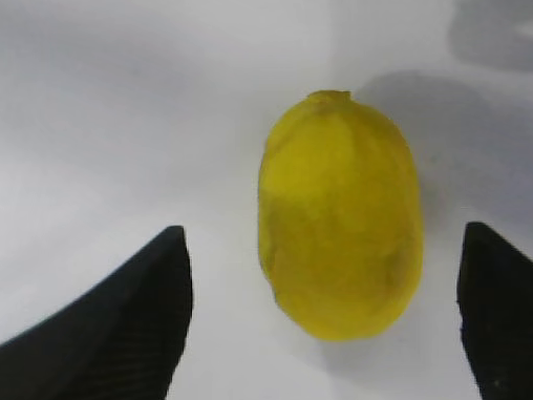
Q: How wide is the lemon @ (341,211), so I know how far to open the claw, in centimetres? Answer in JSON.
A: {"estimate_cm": 4}
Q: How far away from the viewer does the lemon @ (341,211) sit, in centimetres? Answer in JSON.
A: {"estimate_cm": 13}
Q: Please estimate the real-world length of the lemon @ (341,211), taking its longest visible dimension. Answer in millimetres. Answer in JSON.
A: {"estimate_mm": 68}
